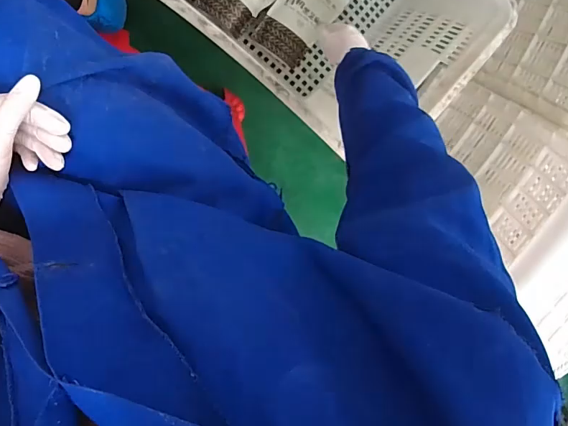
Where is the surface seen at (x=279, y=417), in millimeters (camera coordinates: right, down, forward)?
(3, 107, 218)

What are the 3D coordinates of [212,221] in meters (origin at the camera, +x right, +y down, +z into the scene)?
(-0.059, 0.007, 0.359)

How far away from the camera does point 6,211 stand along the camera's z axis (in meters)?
0.388

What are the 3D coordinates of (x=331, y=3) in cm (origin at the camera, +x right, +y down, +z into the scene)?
(12.9, -44.1, 87.5)

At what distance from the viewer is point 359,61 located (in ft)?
1.776

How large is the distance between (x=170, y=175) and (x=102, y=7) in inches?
18.92

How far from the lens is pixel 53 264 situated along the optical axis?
0.309 metres

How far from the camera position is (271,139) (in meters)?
1.050

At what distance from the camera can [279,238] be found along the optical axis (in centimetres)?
35.1

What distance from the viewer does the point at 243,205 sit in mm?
403

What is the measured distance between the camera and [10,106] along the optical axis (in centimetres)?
27.4

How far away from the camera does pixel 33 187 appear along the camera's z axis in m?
0.331

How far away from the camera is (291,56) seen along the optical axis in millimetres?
881

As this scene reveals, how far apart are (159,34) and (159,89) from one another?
0.617 meters
